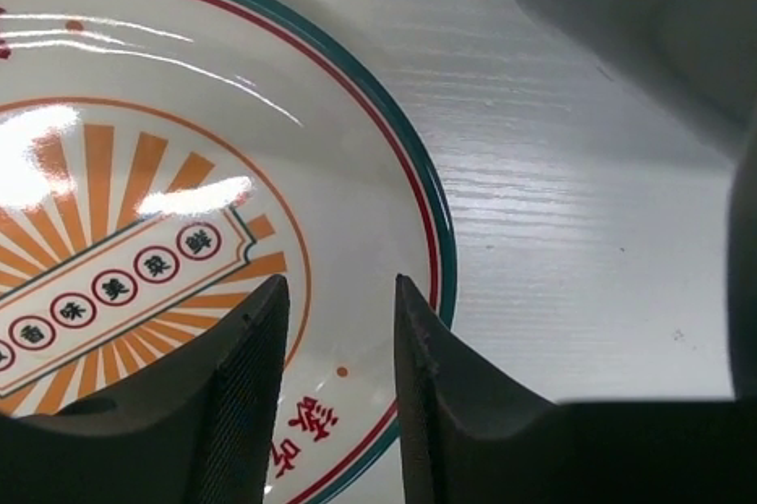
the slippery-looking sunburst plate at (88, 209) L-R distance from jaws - 6.9 cm left
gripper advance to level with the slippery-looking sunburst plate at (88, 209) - 2.8 cm
